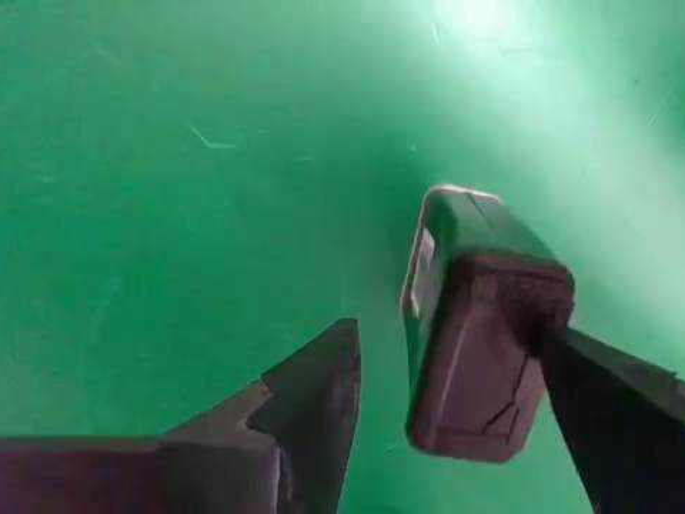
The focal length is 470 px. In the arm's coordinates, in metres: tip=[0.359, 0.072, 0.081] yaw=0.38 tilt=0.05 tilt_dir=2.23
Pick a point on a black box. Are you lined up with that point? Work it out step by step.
Black box: pixel (471, 336)
Where the gripper would land: (458, 339)
Gap right in the image ≈ 0.002 m
Gap up in the image ≈ 0.002 m
Image right, in the arm's axes = (cos(yaw), sin(yaw)) = (cos(0.38), sin(0.38)) = (0.929, 0.371)
Image up, in the arm's axes = (-sin(yaw), cos(yaw)) = (-0.371, 0.929)
Move = gap right × image right + gap up × image up = 0.002 × (0.929, 0.371) + 0.002 × (-0.371, 0.929) = (0.001, 0.003) m
Goal = tip + move = (0.359, 0.072) + (0.001, 0.003) = (0.360, 0.075) m
Distance to move = √(0.001² + 0.003²) = 0.003 m
Lined up (within 0.02 m)? 0.003 < 0.02, so yes
